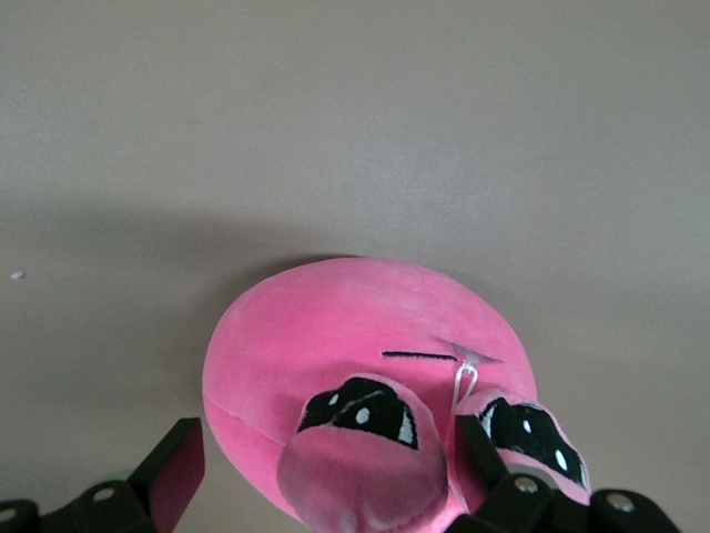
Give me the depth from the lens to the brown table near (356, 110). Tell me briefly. Maybe 287 mm.
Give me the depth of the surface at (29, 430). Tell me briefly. Maybe 291 mm.
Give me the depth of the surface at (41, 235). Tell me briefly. Maybe 275 mm.
